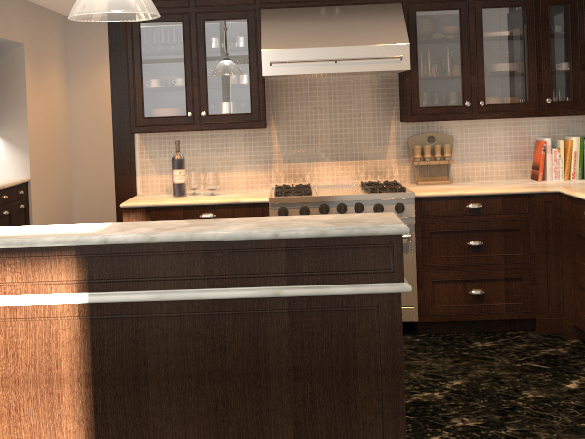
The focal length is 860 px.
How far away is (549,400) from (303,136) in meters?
2.48

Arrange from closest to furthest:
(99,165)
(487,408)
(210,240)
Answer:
(210,240) → (487,408) → (99,165)

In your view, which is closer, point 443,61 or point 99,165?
point 443,61

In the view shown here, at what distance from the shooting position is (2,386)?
9.21 ft

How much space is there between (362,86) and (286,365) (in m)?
3.47

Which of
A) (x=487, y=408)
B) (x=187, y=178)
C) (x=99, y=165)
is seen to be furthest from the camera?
(x=99, y=165)

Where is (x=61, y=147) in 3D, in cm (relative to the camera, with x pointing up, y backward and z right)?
(77, -909, -247)

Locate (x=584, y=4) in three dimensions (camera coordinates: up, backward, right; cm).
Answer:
(140, -559, 191)

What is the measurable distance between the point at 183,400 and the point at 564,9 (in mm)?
4015

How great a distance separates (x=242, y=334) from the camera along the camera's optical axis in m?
2.79

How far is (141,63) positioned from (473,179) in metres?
2.42

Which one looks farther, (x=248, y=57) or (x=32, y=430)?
(x=248, y=57)

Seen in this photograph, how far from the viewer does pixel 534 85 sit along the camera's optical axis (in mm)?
5661

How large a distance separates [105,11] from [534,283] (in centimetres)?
364

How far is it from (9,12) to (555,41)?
4637mm

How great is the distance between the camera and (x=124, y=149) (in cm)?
599

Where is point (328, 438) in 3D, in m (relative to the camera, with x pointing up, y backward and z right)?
(-0.69, -2.83, 0.11)

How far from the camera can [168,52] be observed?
5.63 meters

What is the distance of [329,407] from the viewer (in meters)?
2.82

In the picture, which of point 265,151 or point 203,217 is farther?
point 265,151

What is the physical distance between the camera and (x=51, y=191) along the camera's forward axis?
870cm

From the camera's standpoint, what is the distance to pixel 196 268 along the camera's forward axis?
2758 mm

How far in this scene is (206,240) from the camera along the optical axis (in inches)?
107
